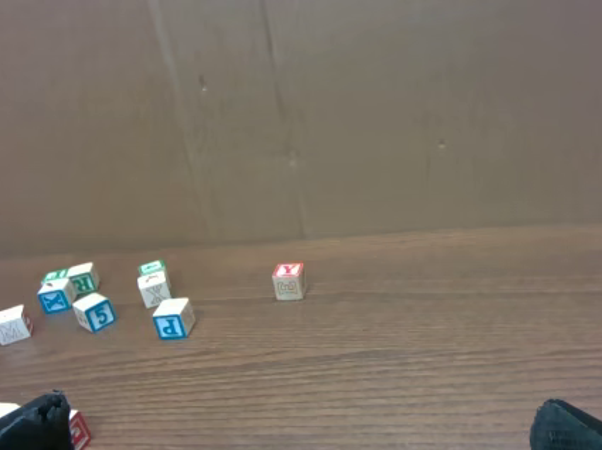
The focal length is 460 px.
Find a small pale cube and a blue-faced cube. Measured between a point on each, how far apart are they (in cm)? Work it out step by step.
Small pale cube: pixel (13, 326), depth ≈ 51.0 cm
Blue-faced cube: pixel (95, 312), depth ≈ 50.6 cm
Difference in the image plane ≈ 9.6 cm
Depth difference = 51.0 - 50.6 = 0.4 cm
Total distance = sqrt(difference in the image plane^2 + depth difference^2) = sqrt(9.6^2 + 0.4^2) = 9.6 cm
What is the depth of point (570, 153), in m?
0.53
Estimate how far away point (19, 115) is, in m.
0.68
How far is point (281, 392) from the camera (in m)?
0.38
